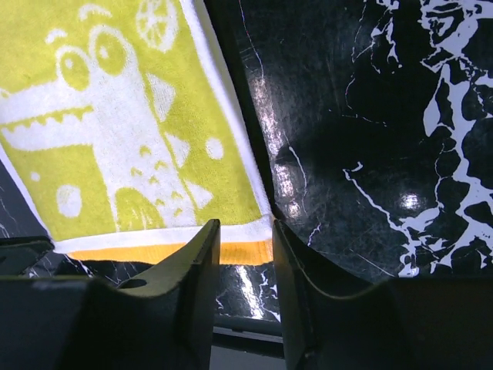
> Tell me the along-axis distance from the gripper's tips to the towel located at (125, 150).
7.5 centimetres
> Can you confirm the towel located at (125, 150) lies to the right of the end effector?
No
